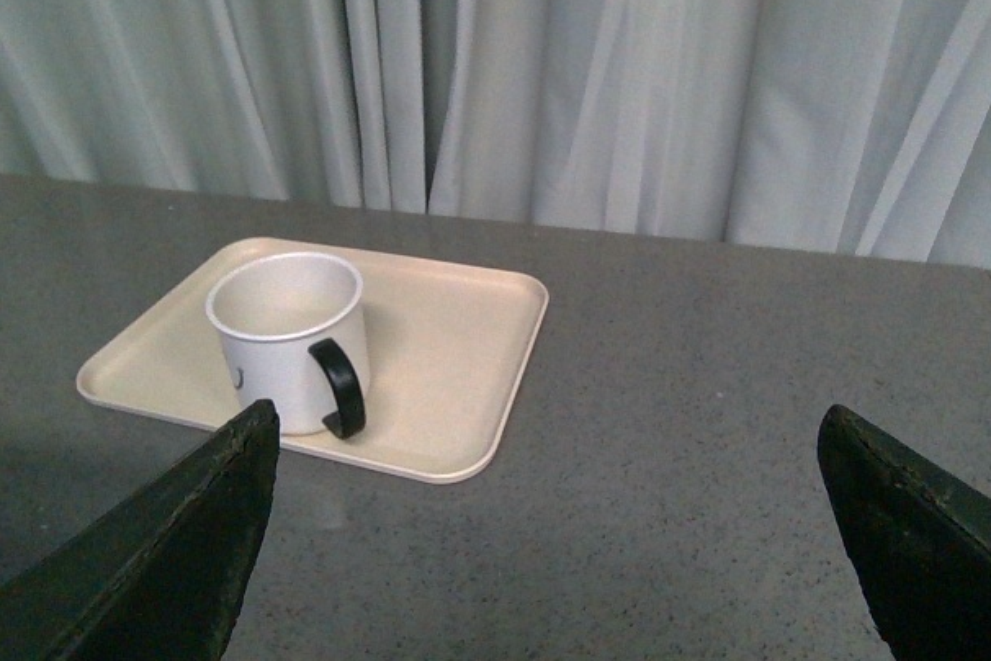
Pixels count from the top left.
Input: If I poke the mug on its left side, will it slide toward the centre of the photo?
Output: yes
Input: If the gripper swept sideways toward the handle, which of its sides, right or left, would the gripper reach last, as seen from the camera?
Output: left
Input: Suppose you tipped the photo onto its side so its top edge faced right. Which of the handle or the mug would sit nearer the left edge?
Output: the handle
